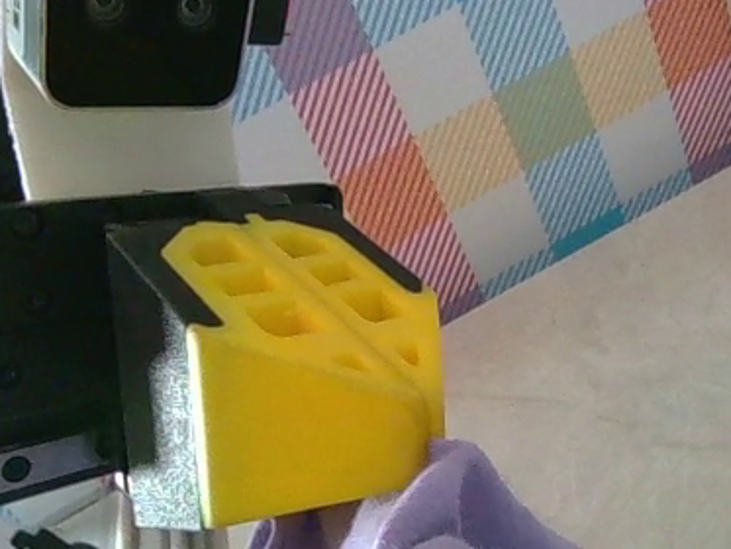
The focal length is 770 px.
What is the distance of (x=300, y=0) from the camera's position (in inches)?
26.32

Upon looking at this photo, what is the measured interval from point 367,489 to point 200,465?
0.087 ft

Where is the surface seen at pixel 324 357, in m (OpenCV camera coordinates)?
(-0.006, 0.013, 0.118)

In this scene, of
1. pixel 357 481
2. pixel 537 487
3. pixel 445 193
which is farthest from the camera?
pixel 445 193

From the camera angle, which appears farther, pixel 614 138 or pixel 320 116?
pixel 614 138

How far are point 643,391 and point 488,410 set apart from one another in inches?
4.68

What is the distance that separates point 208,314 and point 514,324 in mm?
587

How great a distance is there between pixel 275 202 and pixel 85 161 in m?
0.040

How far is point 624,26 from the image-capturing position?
75.4 centimetres

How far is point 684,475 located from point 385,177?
0.393 metres

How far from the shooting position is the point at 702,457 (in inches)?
18.24

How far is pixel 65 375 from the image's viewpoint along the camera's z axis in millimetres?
156

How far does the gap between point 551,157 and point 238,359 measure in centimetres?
70.5

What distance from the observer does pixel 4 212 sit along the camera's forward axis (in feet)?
0.470

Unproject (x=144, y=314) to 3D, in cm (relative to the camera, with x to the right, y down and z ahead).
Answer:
(-3.7, 0.7, 13.1)

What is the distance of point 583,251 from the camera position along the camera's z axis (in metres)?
0.737

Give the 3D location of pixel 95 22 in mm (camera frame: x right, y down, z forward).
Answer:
(-51, -47, 148)

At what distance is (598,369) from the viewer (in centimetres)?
57.9

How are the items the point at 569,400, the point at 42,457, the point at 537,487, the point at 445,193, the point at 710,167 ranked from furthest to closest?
the point at 710,167 → the point at 445,193 → the point at 569,400 → the point at 537,487 → the point at 42,457

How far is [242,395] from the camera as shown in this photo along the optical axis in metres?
0.116

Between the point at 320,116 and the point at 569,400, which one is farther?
the point at 320,116

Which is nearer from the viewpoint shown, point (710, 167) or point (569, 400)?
point (569, 400)

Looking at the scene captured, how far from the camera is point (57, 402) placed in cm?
15.6
